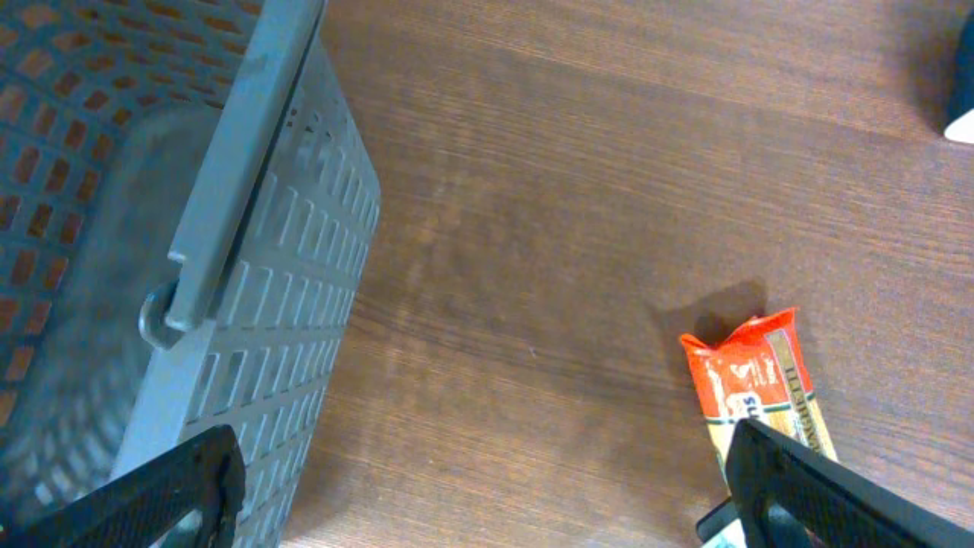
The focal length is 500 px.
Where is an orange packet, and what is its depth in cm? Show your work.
Pixel: (752, 381)
Edge pixels: (704, 413), (811, 383)
Apparent size = √((811 − 704)² + (413 − 383)²) = 111 px
Real size ≈ 8.0 cm
Distance = focal length × real size ÷ apparent size = 500 × 8.0 ÷ 111 = 36.0 cm
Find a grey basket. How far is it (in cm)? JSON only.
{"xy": [190, 268], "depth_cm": 14.2}
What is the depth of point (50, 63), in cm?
33.4
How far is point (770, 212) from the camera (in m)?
0.417
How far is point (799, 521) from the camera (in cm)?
7.3
